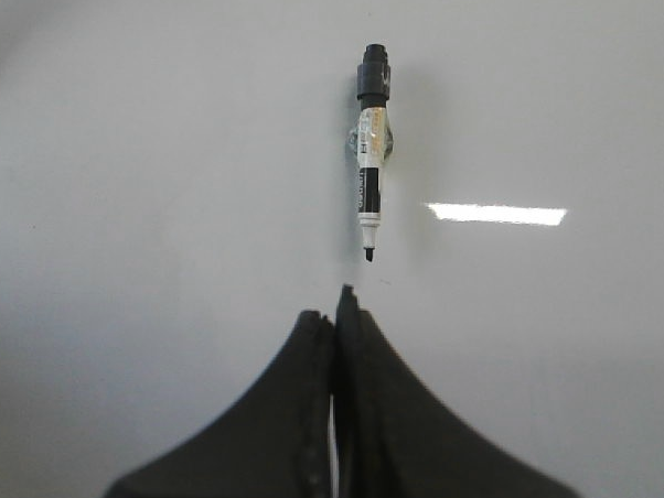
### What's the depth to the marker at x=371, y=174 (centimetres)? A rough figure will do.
Roughly 33 centimetres from the viewpoint.

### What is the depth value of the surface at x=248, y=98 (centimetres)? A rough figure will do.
Approximately 36 centimetres.

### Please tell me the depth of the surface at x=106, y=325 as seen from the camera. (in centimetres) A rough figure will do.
Somewhere near 36 centimetres.

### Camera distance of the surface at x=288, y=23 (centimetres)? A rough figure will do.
36 centimetres or so.

